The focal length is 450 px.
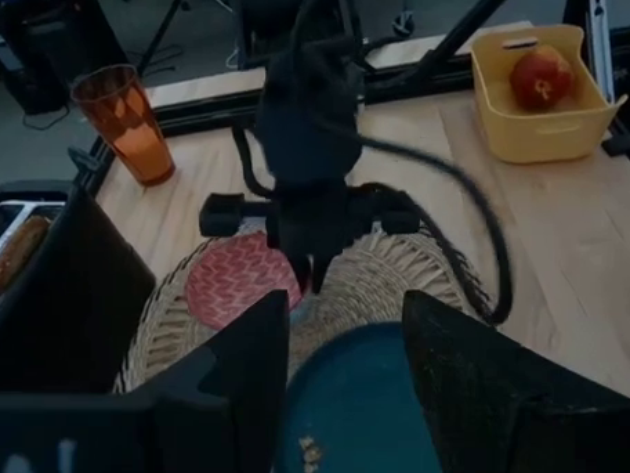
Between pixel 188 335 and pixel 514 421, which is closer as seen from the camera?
pixel 514 421

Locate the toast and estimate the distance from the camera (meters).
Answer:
[13, 253], 0.372 meters

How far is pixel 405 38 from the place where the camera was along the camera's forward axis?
257.5 cm

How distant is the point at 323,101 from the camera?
0.257m

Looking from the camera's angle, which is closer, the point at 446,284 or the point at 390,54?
the point at 446,284

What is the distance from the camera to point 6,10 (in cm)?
265.4

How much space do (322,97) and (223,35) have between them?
325.0cm

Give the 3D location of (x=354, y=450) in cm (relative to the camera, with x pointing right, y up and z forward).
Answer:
(3.2, -17.4, 36.4)

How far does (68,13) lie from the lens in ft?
8.434

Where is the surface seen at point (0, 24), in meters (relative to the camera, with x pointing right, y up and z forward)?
(-1.832, 1.236, 2.566)

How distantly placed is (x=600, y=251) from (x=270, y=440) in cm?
48.3

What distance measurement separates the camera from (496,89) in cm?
64.6

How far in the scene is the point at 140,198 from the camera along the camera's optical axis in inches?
26.09

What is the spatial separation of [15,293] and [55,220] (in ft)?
0.253

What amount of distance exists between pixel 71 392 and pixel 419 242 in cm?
37.8

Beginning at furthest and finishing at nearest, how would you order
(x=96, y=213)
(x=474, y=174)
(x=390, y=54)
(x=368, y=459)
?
(x=390, y=54) > (x=474, y=174) > (x=96, y=213) > (x=368, y=459)

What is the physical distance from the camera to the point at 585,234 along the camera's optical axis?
0.476 meters

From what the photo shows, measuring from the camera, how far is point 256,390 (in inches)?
2.69
